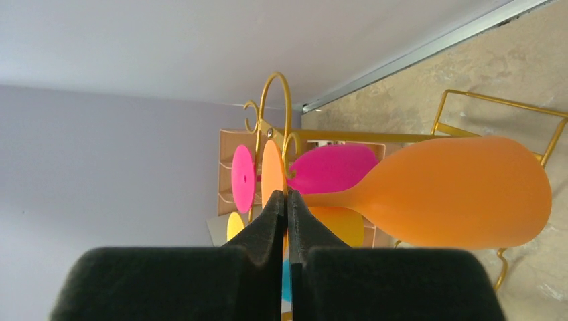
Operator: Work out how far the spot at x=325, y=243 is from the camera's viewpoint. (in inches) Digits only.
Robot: 3.2
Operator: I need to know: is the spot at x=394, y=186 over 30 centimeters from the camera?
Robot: No
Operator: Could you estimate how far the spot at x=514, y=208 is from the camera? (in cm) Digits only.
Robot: 16.8
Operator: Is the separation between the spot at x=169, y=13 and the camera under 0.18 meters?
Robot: No
